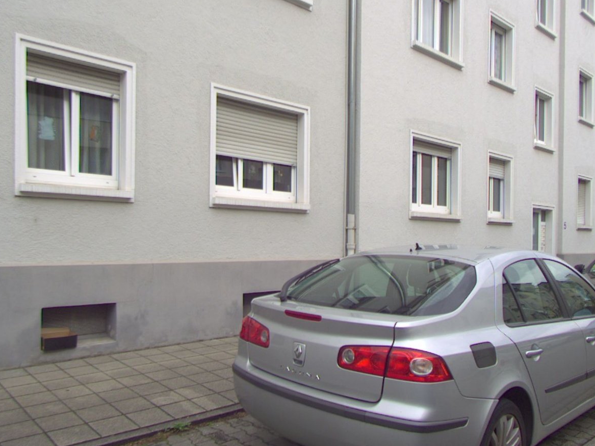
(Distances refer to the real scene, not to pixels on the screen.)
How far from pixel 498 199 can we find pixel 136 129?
374 inches

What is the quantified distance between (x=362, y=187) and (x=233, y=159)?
2.41m

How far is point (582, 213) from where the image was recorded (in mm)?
15898

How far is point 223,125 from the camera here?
7092 mm

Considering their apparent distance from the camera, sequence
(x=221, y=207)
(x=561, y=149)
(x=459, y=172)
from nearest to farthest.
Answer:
(x=221, y=207) → (x=459, y=172) → (x=561, y=149)

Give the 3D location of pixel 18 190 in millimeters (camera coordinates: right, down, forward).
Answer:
(-2883, -321, 5122)

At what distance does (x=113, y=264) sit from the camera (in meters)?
5.73

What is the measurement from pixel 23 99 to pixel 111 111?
1059mm

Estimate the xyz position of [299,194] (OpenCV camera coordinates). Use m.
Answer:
(0.02, -0.43, 8.07)

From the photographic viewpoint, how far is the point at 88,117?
6106 millimetres

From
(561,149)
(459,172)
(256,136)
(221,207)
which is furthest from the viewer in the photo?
(561,149)

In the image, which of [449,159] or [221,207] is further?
[449,159]

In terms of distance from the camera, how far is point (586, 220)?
1607cm

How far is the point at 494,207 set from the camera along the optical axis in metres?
12.3

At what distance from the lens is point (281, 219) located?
7604mm

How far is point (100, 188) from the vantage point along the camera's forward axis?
18.6 feet

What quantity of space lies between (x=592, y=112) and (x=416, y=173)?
9516 millimetres

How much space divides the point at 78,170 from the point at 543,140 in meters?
12.7

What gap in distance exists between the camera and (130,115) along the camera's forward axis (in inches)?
237

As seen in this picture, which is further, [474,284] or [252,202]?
[252,202]

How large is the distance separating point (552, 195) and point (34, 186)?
43.4 ft

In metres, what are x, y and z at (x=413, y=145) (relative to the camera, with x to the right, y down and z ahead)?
(2.13, -1.38, 9.53)

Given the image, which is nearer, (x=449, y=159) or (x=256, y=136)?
(x=256, y=136)
